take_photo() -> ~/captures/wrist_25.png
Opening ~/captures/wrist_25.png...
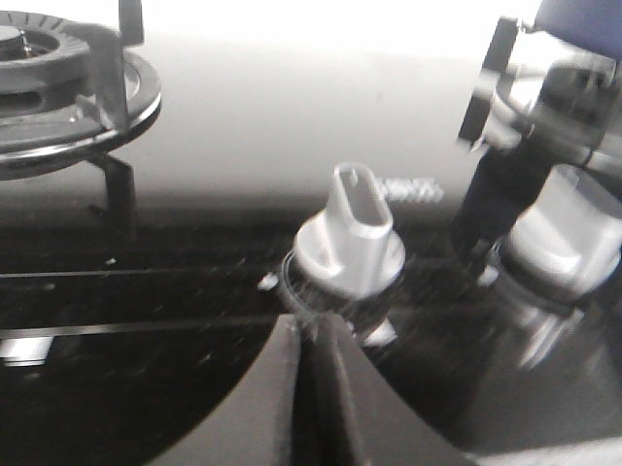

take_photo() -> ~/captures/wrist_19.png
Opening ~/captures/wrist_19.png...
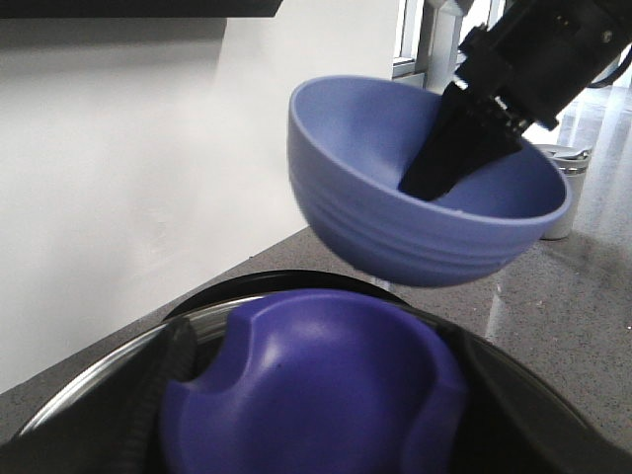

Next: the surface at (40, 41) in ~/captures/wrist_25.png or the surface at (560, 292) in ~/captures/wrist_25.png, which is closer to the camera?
the surface at (560, 292) in ~/captures/wrist_25.png

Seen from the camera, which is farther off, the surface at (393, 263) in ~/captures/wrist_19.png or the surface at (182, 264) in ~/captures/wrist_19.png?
the surface at (182, 264) in ~/captures/wrist_19.png

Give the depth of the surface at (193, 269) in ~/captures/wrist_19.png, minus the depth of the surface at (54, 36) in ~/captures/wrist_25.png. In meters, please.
0.255 meters

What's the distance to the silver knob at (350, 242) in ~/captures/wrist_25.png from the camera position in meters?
0.167 meters

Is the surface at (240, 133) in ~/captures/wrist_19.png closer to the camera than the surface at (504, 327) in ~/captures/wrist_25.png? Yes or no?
no

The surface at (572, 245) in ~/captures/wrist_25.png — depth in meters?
0.197 meters

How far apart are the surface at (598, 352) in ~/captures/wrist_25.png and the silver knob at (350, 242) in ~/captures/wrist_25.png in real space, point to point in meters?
0.104 meters

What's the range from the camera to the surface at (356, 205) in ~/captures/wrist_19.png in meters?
0.213 meters

